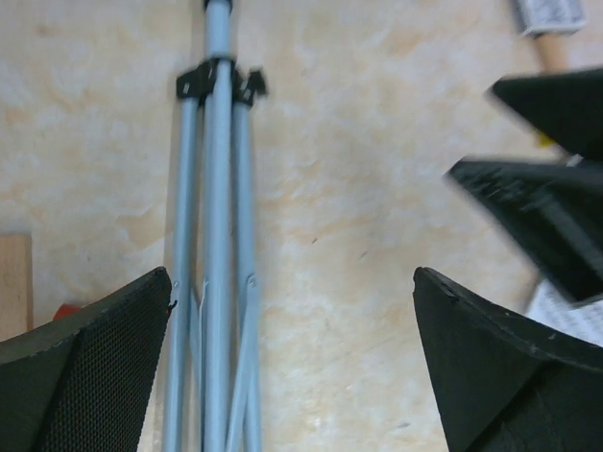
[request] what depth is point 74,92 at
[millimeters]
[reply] Approximately 316 mm.
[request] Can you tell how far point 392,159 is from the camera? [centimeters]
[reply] Approximately 40.3 cm.
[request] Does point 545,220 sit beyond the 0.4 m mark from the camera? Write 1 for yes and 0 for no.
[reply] 0
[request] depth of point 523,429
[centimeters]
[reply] Approximately 7.9 cm.
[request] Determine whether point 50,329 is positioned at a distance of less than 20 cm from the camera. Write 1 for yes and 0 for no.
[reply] 1
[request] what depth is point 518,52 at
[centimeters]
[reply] Approximately 47.8 cm.
